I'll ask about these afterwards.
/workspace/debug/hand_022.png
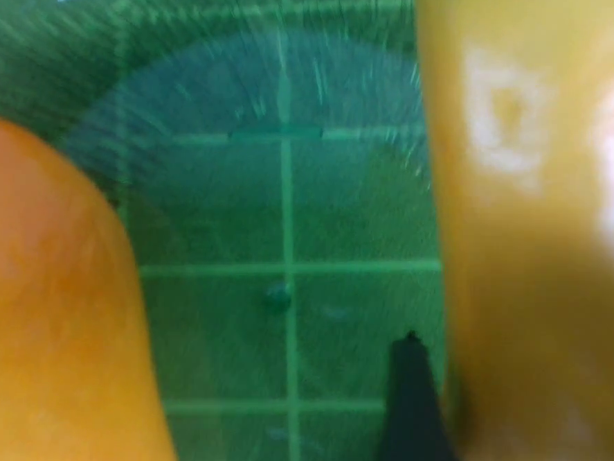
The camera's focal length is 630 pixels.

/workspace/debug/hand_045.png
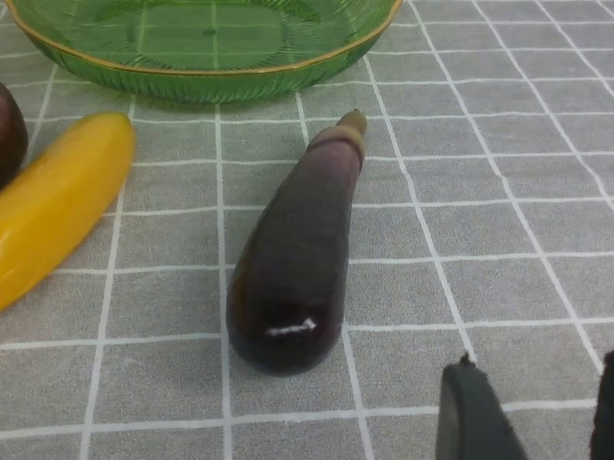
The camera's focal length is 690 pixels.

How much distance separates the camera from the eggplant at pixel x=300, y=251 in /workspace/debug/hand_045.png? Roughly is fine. ~10 inches
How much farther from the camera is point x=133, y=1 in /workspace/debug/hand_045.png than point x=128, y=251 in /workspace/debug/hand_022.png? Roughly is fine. 13 inches
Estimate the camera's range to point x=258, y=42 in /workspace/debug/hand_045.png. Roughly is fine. ~18 inches
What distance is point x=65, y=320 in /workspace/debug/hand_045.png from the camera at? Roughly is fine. ~11 inches
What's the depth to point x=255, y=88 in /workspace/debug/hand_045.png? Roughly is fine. ~15 inches
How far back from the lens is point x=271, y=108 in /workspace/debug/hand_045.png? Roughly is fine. ~16 inches
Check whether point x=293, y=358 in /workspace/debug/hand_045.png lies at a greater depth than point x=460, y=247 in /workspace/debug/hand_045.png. No
